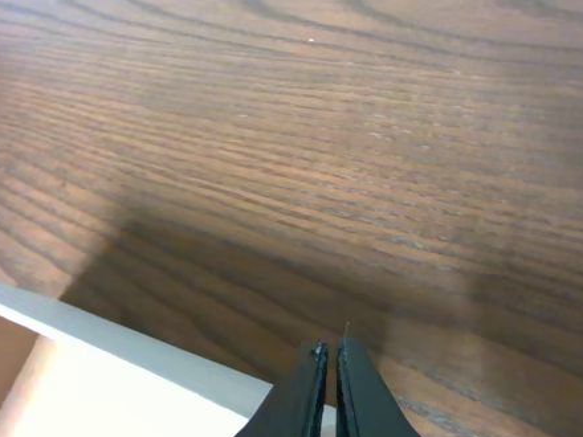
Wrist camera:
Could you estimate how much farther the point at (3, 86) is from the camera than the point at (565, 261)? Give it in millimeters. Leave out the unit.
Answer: 188
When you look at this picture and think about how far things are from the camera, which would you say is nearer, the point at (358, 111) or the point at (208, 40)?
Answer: point at (358, 111)
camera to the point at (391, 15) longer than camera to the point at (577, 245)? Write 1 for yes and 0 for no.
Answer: 1
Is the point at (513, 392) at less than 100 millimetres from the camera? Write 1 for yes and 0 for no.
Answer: 0
